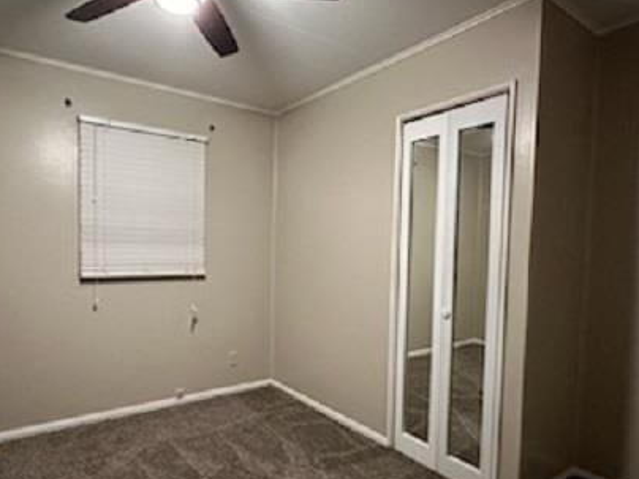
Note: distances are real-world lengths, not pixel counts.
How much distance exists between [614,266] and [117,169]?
3.15 meters

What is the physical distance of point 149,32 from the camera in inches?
92.9

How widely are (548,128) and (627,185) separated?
633 mm

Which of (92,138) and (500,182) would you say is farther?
(92,138)

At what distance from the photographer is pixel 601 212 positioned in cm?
259

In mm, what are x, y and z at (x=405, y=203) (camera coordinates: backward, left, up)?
(-2775, -519, 220)

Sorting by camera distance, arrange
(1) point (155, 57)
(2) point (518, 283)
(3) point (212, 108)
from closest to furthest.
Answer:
1. (2) point (518, 283)
2. (1) point (155, 57)
3. (3) point (212, 108)

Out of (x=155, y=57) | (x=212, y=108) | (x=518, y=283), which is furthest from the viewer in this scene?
(x=212, y=108)

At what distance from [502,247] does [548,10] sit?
1.13m

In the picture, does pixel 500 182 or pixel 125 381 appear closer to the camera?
pixel 500 182

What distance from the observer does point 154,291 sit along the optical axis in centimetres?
312

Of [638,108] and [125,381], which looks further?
[125,381]

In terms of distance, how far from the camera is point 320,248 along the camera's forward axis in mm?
3373

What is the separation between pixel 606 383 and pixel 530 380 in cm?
63

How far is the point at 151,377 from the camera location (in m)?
3.08

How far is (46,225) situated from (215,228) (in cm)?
128

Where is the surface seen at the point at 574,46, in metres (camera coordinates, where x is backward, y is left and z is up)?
(-2.43, -1.28, 0.98)

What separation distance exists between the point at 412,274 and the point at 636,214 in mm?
1163

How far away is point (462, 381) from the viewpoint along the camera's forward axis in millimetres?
2451

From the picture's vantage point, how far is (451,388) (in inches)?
97.9

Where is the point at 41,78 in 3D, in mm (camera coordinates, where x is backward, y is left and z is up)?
(-2619, 1847, 1069)

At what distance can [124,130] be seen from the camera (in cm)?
297

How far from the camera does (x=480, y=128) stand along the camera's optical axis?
2.44 metres
